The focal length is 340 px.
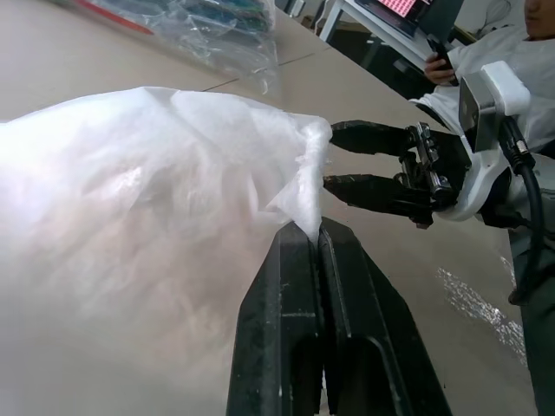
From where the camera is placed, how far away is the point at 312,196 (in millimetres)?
91

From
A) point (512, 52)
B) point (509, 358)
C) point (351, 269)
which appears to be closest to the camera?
point (351, 269)

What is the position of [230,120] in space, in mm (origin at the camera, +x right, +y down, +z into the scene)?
(-17, -32, 123)

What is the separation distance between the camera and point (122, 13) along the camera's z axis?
32.6 cm

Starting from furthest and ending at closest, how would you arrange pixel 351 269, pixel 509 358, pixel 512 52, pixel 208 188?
1. pixel 512 52
2. pixel 509 358
3. pixel 208 188
4. pixel 351 269

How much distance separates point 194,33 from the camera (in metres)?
0.350

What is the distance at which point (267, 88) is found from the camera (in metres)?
0.384

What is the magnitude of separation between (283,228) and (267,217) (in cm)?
2.4

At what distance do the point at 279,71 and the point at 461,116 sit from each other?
0.286 meters

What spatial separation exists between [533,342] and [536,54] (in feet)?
3.342

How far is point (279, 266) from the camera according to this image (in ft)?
0.226

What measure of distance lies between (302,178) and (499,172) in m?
0.167

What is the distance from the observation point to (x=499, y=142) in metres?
0.193

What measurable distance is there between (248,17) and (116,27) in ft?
0.537

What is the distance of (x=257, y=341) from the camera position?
0.058 m

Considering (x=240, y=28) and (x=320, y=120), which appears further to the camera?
(x=240, y=28)

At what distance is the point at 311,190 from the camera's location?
0.092 metres

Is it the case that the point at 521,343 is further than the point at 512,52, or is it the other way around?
the point at 512,52

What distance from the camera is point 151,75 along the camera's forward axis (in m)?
0.297

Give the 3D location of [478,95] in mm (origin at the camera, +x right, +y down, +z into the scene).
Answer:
(111, -64, 189)

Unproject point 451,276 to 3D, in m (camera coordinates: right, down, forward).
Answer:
(0.160, 0.062, 0.316)

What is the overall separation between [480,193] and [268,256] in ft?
0.631

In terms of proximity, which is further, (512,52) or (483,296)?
(512,52)
